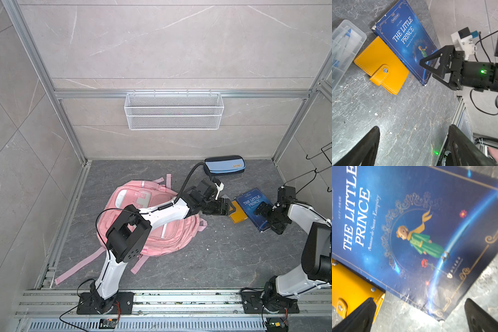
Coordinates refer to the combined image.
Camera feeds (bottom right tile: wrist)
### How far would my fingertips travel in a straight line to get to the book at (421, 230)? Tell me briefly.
The gap from the gripper tips to the book at (421, 230) is around 6.8 centimeters.

